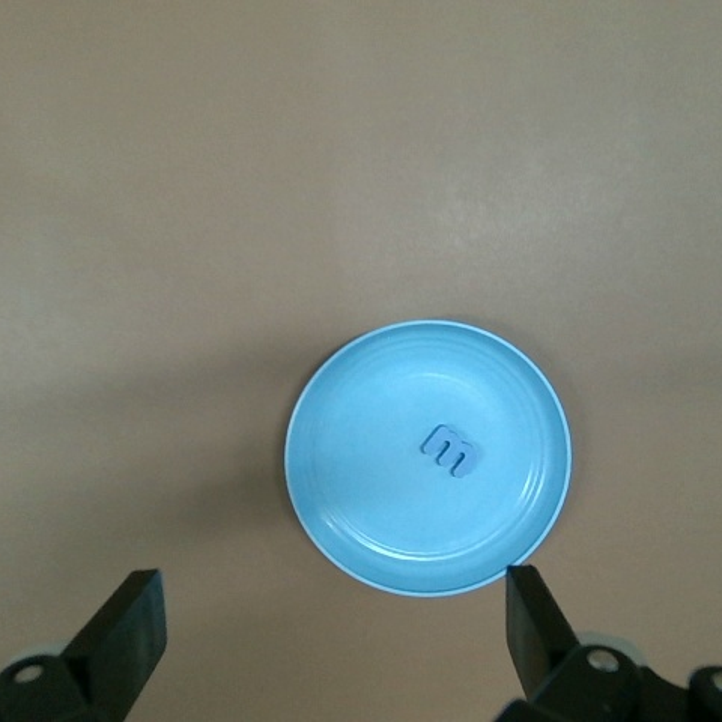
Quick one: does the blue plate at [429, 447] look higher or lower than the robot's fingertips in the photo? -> higher
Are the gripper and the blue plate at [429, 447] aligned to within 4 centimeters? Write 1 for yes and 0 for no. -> 0
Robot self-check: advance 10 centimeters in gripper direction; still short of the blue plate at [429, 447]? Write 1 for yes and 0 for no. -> 1
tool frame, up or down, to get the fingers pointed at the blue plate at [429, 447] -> down
